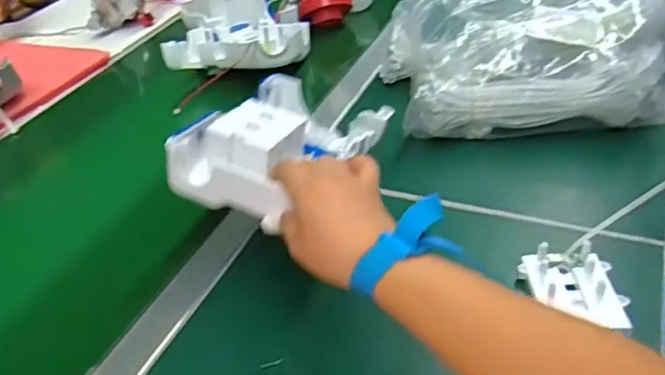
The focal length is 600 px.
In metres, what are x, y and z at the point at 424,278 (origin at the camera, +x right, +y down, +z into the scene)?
(0.055, 0.056, 0.369)

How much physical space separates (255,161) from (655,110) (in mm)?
460

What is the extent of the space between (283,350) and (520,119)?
1.147 feet

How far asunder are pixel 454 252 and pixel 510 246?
208 millimetres

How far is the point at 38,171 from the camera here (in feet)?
3.07

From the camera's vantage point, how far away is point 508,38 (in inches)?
26.72

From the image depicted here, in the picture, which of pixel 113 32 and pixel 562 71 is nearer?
pixel 562 71

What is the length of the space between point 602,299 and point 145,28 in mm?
907

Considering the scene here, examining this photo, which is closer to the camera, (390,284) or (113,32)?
(390,284)

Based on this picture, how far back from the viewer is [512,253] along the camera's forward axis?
1.890 feet

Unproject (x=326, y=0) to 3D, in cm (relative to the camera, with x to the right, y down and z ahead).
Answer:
(-1.4, -29.0, 95.3)

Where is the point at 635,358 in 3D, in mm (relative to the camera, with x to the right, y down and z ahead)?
(155, 89, 324)

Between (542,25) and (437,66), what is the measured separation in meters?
0.12

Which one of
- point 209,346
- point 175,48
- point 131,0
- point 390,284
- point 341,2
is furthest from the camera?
point 131,0

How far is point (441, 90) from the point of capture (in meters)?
0.65

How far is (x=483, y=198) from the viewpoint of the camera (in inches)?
28.08

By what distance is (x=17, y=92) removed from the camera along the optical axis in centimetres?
85.8

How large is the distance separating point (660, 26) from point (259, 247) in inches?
20.33

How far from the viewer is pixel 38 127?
0.92m

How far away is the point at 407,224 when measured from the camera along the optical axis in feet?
1.30

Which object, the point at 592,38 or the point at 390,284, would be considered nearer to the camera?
the point at 390,284

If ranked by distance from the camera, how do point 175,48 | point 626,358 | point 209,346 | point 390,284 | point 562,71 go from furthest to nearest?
point 175,48, point 562,71, point 209,346, point 390,284, point 626,358

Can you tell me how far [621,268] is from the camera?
55.2 centimetres
